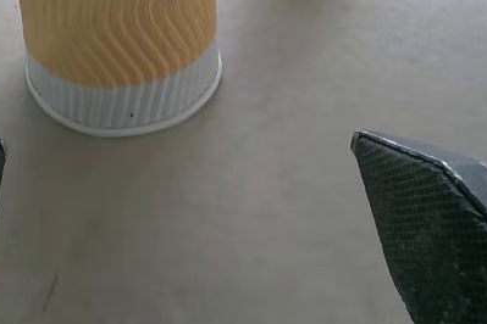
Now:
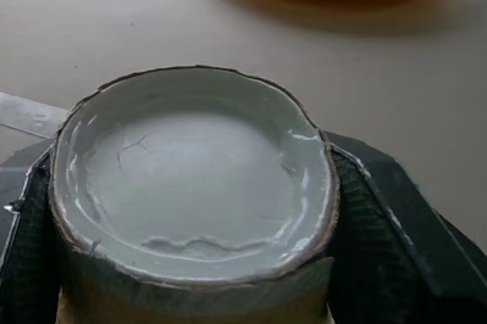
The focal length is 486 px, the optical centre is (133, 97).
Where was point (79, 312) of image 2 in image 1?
on the gripper
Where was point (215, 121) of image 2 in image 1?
out of view
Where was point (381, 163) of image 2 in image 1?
on the gripper
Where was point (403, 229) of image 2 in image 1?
on the gripper
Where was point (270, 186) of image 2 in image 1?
out of view
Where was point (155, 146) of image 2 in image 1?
out of view
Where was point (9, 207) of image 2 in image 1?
on the gripper
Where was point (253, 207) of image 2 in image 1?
out of view
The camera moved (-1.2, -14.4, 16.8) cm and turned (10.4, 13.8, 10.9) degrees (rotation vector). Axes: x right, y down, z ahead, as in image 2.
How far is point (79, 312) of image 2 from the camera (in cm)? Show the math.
Match in image 1: it moves with the camera, so can't triangulate
Depth ~ 7.8 cm
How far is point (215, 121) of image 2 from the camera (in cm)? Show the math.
Match in image 1: out of view, so can't triangulate
Depth ~ 9.2 cm
